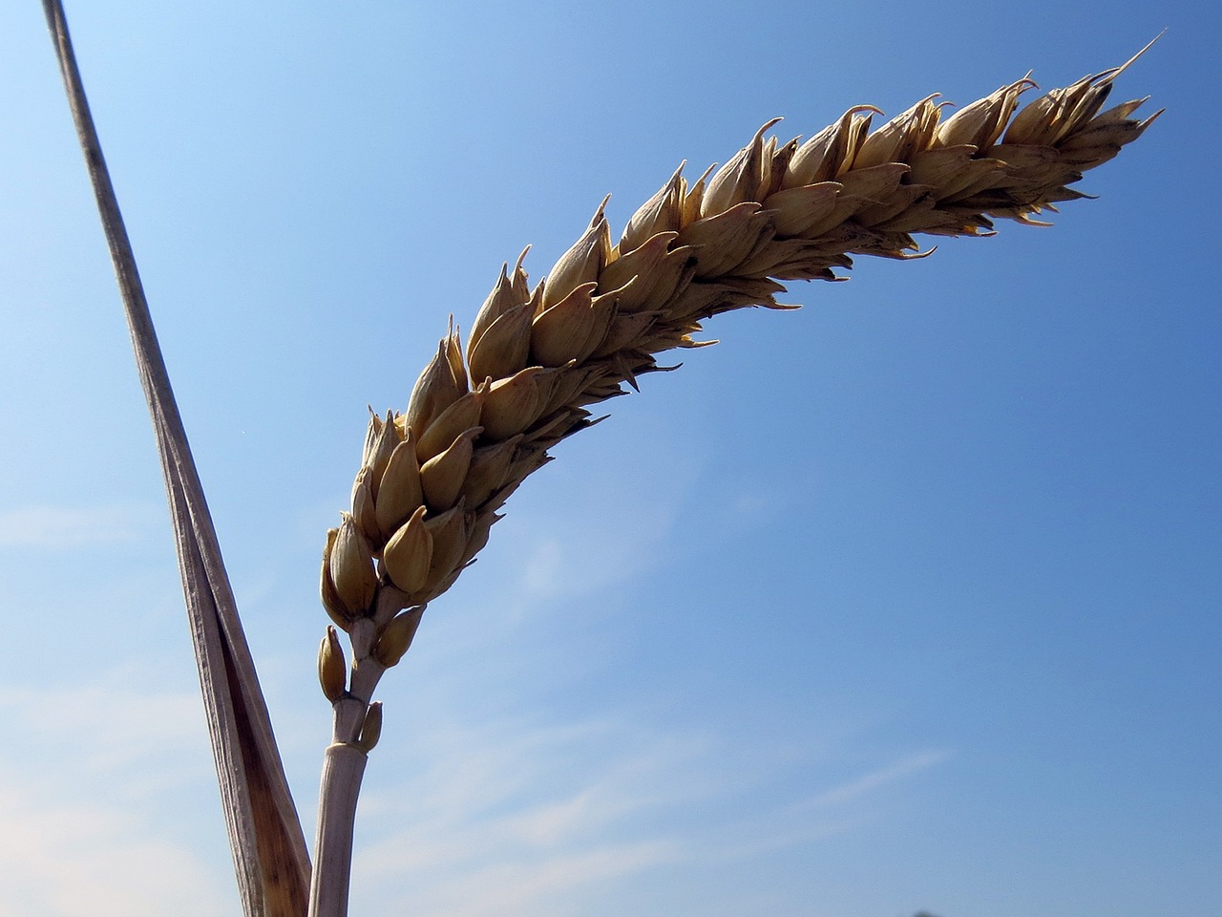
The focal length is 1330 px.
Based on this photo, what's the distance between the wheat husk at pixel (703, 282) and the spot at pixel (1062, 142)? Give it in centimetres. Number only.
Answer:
4
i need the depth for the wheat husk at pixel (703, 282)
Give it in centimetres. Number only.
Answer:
12
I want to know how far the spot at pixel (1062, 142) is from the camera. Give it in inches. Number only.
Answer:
5
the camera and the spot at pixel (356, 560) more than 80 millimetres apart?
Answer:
yep
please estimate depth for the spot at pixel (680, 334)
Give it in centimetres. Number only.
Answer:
12
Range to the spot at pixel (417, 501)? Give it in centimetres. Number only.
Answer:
11
